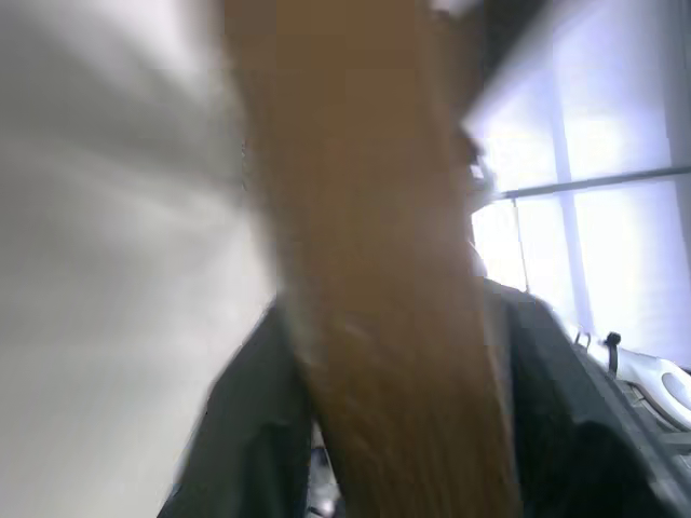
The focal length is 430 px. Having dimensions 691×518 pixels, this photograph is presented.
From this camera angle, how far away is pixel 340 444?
0.212 feet

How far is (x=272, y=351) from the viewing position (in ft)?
0.215

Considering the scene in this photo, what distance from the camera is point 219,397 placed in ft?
0.197

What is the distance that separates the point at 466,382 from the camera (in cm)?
6.1

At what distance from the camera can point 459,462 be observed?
2.46 inches

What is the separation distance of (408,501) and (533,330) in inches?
1.27

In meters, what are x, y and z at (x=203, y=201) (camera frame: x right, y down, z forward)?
(-0.072, -0.030, 0.216)

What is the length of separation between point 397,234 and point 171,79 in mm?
178

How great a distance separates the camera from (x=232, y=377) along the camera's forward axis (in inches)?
2.46

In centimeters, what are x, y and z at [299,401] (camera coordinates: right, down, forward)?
(-0.7, 2.1, 6.2)

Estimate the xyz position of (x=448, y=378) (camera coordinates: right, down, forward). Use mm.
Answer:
(15, 17, 61)

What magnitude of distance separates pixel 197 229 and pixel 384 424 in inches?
6.80

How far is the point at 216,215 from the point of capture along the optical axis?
22.7 centimetres

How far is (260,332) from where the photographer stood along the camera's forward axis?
69 millimetres

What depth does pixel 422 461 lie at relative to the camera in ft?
0.206

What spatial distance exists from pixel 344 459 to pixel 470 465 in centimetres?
1.9

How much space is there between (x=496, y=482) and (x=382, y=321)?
0.030 metres
